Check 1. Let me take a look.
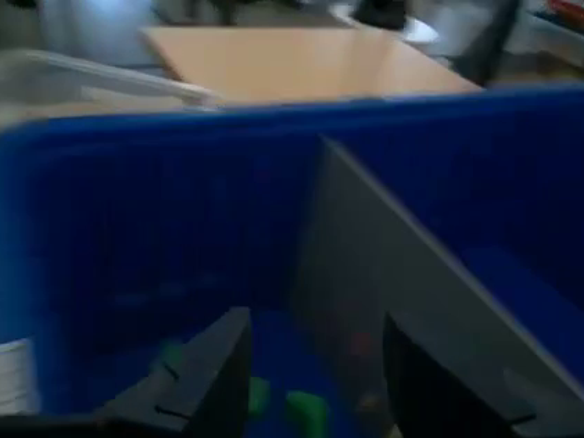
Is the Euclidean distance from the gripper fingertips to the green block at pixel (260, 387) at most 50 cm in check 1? yep
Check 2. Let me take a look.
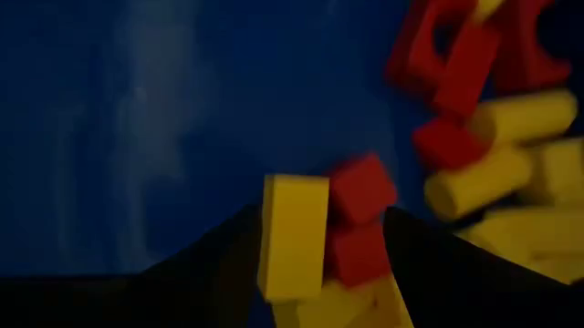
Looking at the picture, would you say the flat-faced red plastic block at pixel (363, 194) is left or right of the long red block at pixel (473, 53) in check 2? left
